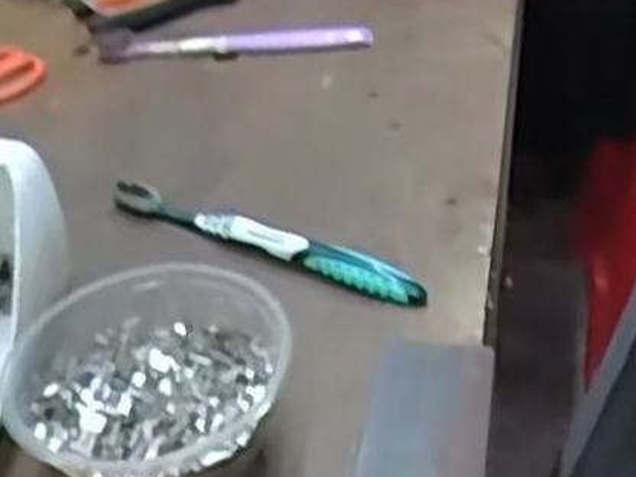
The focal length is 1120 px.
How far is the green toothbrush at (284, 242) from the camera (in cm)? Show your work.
Edges: (116, 187), (427, 295)
True span parallel to the image plane ≈ 16.4 cm
Span in the image = √((427 - 116)² + (295 - 187)²) = 329 px
Depth = focal length × true span / span in the image = 1120 × 16.4 / 329 = 55.8 cm
